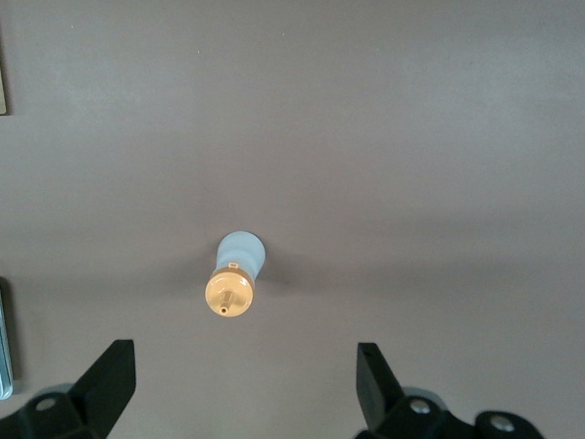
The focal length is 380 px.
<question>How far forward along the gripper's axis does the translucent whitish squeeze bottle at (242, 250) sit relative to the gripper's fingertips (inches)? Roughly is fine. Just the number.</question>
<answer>13</answer>
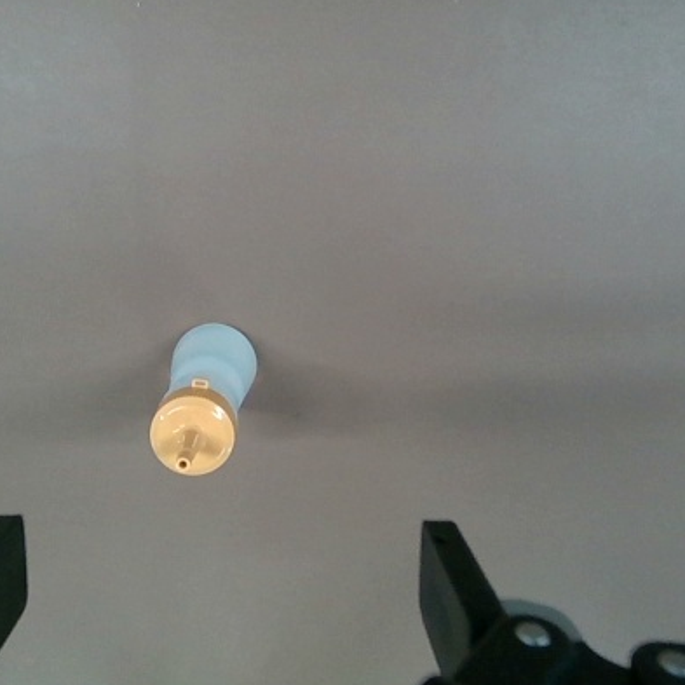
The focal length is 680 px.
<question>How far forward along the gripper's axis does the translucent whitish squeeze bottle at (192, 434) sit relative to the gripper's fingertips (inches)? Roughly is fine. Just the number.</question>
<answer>10</answer>
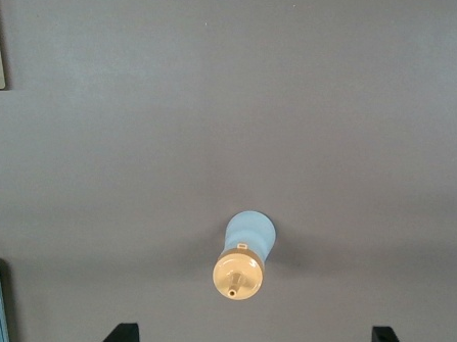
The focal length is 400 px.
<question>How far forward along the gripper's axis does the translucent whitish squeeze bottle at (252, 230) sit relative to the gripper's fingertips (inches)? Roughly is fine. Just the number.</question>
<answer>13</answer>
